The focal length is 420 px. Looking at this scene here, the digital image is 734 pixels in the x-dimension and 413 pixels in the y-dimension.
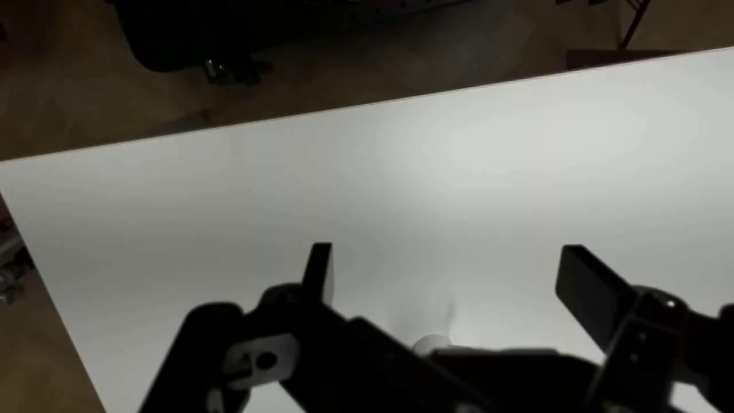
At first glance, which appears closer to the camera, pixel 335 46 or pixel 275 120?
pixel 275 120

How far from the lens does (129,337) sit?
2.376 ft

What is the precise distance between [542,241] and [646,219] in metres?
0.160

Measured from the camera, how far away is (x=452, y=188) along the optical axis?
626 mm

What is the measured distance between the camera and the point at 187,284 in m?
0.686

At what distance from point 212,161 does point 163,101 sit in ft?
3.707

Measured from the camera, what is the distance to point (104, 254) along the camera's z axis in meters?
0.667

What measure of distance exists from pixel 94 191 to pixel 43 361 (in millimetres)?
1867

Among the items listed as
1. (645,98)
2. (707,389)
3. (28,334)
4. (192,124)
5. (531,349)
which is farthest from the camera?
(28,334)

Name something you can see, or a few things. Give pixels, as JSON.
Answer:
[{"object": "mug", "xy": [431, 342]}]

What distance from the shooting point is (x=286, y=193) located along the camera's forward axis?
62.9cm

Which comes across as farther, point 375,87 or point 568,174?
point 375,87

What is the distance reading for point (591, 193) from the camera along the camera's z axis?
24.87 inches

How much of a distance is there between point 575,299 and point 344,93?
147.1cm

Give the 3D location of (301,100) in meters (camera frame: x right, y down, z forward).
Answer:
(-0.248, -0.398, 1.547)

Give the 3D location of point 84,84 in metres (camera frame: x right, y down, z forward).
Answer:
(-1.041, -0.454, 1.536)

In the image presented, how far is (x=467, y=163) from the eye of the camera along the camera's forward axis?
2.011 feet

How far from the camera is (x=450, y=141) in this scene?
0.602 meters
